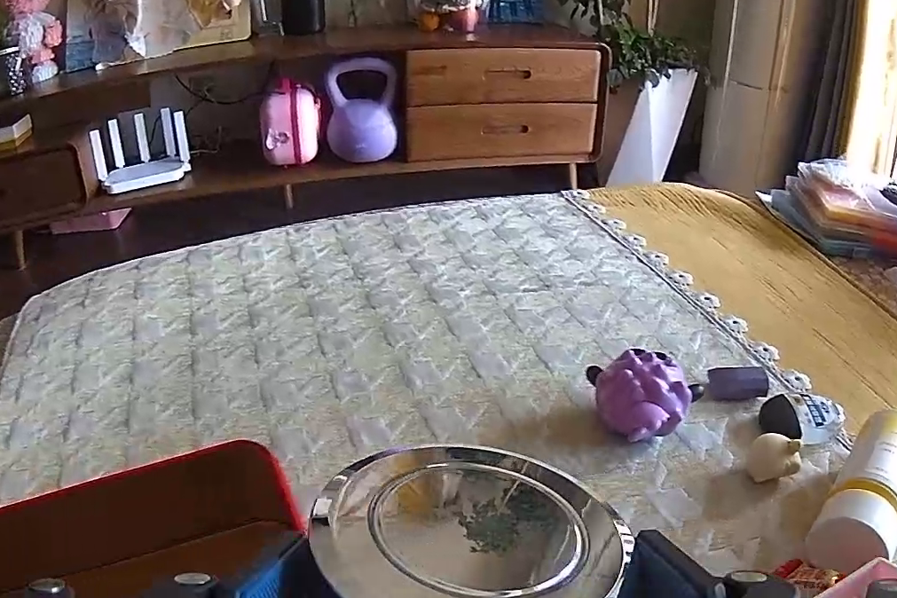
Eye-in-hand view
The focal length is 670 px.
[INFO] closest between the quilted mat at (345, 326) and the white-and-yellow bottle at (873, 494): The white-and-yellow bottle
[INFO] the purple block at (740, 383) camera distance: 38.4 centimetres
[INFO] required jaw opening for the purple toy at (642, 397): 5.0 centimetres
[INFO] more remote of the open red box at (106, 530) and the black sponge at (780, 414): The black sponge
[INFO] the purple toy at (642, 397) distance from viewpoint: 33.7 centimetres
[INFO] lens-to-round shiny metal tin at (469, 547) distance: 12.8 centimetres
